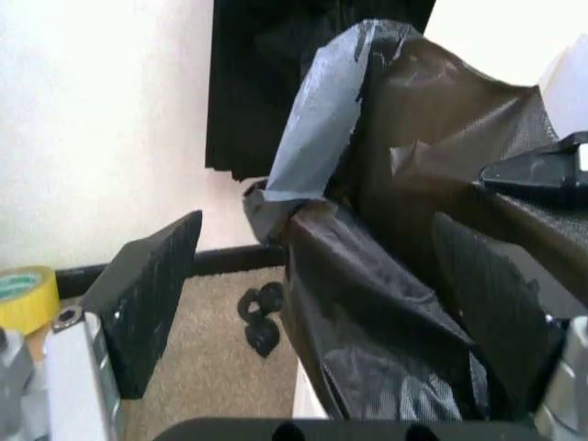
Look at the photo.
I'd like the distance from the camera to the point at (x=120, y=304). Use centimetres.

The estimated depth of the point at (x=120, y=304) from the camera is 7.4 centimetres.

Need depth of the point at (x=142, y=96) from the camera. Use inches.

The point at (x=142, y=96) lies at roughly 17.1 inches from the camera.

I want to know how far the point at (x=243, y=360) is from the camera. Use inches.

From the viewpoint of this photo, the point at (x=243, y=360) is 21.5 inches away.

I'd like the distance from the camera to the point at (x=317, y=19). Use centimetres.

Seen from the camera, the point at (x=317, y=19) lies at a depth of 38.9 centimetres.

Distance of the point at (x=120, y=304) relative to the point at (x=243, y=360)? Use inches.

The actual distance between the point at (x=243, y=360) and the point at (x=120, y=304) is close to 19.9 inches.

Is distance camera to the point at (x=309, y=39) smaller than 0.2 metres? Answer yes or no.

No.

